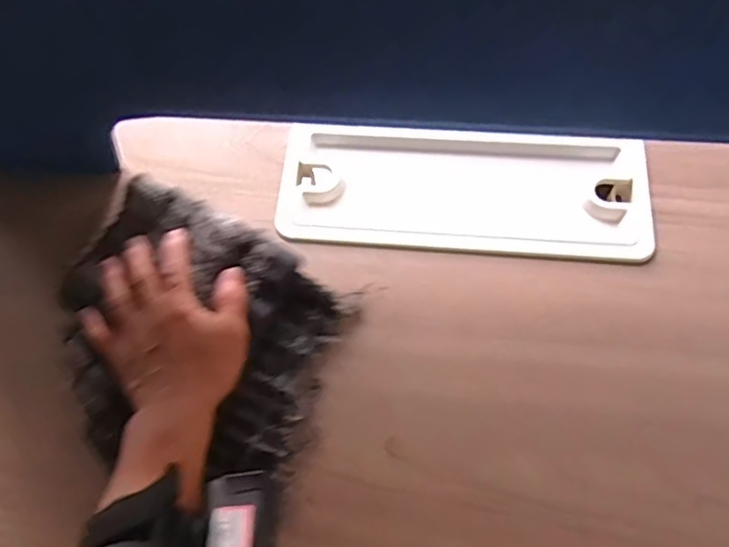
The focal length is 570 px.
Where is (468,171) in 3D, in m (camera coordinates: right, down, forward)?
(0.083, -0.083, 0.459)

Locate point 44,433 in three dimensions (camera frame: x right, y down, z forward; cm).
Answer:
(-22.7, 11.3, 39.3)

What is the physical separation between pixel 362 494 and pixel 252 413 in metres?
0.091

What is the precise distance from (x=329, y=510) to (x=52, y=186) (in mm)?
358

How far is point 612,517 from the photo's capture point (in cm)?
36.1

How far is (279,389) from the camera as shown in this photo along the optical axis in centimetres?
39.1

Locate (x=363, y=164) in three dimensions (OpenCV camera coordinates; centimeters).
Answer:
(-0.1, -9.0, 46.6)

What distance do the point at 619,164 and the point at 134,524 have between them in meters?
0.413

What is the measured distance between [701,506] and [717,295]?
0.477 feet

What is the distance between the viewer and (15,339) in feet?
1.389

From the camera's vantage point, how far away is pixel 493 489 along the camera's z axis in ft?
1.221

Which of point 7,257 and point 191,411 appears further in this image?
point 7,257

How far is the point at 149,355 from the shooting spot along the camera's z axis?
0.368m

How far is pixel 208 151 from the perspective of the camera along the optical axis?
46.8 centimetres

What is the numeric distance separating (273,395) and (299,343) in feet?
0.132

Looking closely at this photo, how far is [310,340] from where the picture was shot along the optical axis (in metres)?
0.403

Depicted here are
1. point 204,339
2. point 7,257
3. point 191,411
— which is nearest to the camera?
point 191,411

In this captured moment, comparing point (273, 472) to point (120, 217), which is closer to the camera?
point (273, 472)

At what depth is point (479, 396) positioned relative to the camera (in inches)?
15.41

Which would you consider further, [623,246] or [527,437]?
[623,246]

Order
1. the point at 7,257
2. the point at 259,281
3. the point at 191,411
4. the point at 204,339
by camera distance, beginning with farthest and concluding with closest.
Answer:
the point at 7,257
the point at 259,281
the point at 204,339
the point at 191,411

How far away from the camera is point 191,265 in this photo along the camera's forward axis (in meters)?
0.413

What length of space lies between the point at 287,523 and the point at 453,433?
12.3 cm
